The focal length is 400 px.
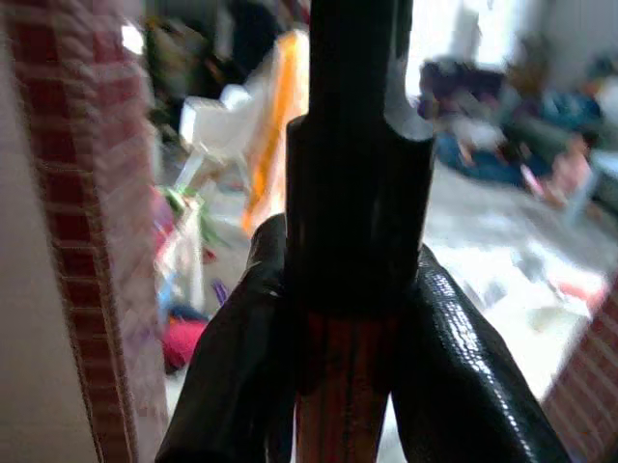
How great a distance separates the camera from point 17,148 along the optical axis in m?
0.432

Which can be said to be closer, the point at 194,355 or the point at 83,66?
the point at 194,355

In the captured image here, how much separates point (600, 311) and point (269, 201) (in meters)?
0.841

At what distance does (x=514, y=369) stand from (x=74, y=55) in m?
0.476

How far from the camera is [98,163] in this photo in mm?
455

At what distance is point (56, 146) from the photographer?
1.413ft

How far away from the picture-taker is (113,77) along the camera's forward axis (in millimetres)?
467

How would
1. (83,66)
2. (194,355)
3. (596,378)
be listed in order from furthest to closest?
(596,378), (83,66), (194,355)

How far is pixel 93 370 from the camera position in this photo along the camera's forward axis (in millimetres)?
584

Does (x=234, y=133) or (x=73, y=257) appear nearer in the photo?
(x=73, y=257)

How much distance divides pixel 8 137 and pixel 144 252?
25.3cm

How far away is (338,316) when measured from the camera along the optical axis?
65 mm

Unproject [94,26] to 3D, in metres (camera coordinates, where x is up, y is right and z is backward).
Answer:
(0.216, -0.235, -0.414)

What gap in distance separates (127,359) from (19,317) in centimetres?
15.8

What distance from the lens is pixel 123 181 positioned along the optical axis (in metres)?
0.523

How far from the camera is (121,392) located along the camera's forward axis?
60.4 centimetres

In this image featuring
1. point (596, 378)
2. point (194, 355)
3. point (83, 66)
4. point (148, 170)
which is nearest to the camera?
point (194, 355)

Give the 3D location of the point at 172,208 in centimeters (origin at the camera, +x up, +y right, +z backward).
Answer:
(5.0, -37.0, -102.0)

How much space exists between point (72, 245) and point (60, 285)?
0.228ft

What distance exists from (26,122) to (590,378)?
1.015 metres

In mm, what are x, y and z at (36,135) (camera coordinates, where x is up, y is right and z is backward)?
(102, -306, -425)

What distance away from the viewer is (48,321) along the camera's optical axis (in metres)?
0.543

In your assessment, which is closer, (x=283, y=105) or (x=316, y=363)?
(x=316, y=363)
